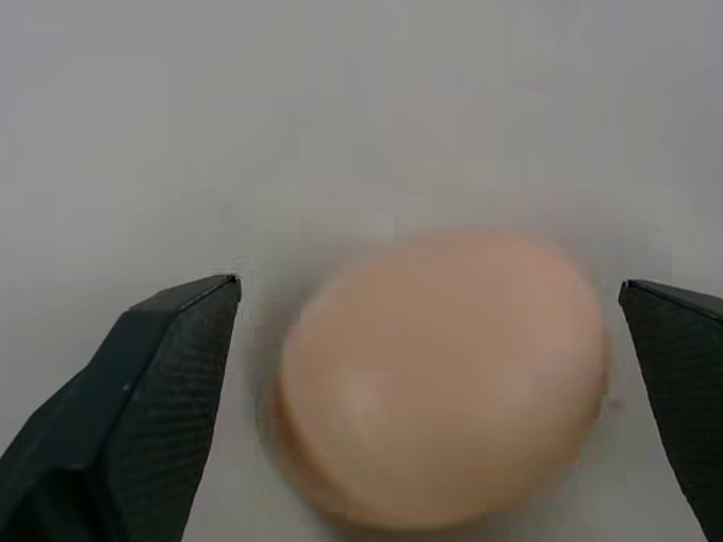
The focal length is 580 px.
farther from camera: pixel <344, 443> or pixel <234, 208>?
A. pixel <344, 443> B. pixel <234, 208>
B

What's the z-distance of pixel <379, 423> from the camera?
A. 8.1cm B. 3.7cm
A

What's the range from the camera to pixel <587, 422>?
A. 24.9cm B. 14.4cm C. 8.4cm
C

what is distance of pixel <427, 491> to the camera
A. 4.7cm B. 13.3cm C. 7.9cm D. 22.4cm
C

From this vantage point, how far off is pixel <503, 297>?
A. 5.7cm B. 8.6cm
B

Any idea how far pixel <503, 297> is from pixel <587, 422> (cm)?
2.2cm

What's the camera's distance to pixel <205, 363>?
A. 3.3cm B. 5.2cm C. 8.2cm
C

